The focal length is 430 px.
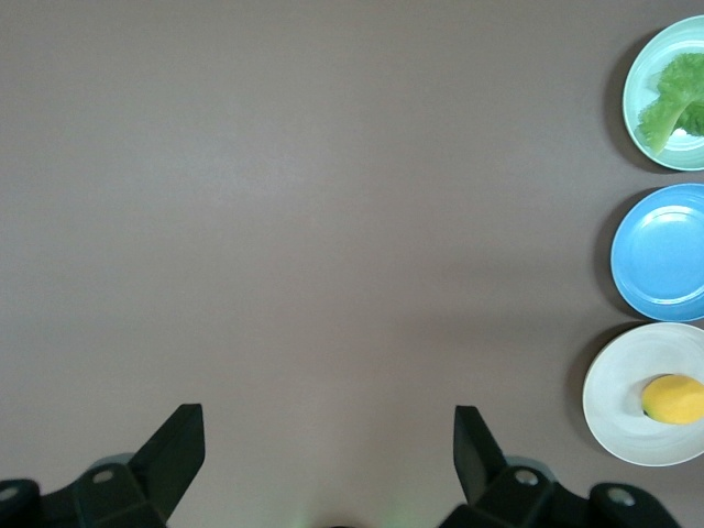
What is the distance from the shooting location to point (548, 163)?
612 mm

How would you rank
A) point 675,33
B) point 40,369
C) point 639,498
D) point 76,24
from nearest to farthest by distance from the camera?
point 639,498 → point 675,33 → point 76,24 → point 40,369

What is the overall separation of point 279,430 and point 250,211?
0.35 meters

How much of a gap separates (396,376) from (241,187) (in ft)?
1.22

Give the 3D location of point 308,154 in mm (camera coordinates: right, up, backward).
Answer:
(-68, 167, -622)

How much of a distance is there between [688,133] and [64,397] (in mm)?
1024

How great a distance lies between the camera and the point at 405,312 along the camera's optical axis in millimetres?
649

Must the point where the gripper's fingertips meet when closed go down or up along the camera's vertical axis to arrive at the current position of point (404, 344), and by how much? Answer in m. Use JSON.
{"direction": "down", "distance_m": 0.055}

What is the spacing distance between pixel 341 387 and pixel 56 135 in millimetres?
575

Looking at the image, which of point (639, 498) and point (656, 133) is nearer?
point (639, 498)

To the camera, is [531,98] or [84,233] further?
[84,233]

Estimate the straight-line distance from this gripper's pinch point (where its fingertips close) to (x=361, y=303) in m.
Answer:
0.48

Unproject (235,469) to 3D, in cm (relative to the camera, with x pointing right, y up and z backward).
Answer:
(-19.6, -32.9, -69.5)

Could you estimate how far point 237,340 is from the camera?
665 mm

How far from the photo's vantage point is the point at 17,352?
2.235ft

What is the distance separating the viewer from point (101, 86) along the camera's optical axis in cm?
61.9

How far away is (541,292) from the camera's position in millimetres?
638

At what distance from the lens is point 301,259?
2.109 ft

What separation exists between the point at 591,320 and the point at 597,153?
0.25m

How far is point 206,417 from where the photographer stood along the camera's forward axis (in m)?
0.69

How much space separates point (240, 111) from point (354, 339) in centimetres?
37.8

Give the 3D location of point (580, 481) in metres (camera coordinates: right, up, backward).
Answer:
(0.360, -0.341, -0.677)

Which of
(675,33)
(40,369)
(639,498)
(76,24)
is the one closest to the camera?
(639,498)

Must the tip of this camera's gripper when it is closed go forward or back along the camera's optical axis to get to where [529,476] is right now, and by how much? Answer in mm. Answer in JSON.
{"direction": "back", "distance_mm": 61}

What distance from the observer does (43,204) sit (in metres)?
0.65

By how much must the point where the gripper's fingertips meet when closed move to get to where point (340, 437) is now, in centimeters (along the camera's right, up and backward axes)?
(-1.4, -20.7, -51.6)
